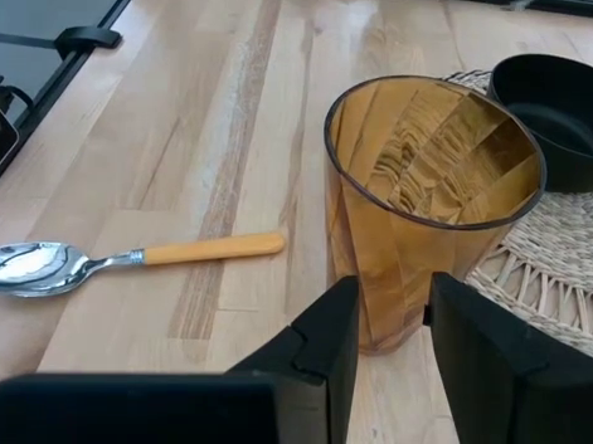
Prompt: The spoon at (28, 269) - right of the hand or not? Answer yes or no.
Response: no

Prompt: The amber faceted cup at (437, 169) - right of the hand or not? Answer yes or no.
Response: yes

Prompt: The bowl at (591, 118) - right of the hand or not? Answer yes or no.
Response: yes

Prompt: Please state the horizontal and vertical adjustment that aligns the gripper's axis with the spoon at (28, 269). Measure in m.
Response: left 0.209 m; down 0.060 m

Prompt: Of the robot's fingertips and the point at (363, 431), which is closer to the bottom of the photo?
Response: the point at (363, 431)

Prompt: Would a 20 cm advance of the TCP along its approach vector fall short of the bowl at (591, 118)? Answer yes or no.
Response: yes

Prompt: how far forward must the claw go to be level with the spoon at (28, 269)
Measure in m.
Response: 0.124 m

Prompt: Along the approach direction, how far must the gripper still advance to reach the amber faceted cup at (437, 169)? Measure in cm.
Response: 11.8 cm

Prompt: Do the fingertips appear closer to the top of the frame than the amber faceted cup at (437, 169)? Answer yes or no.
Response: no

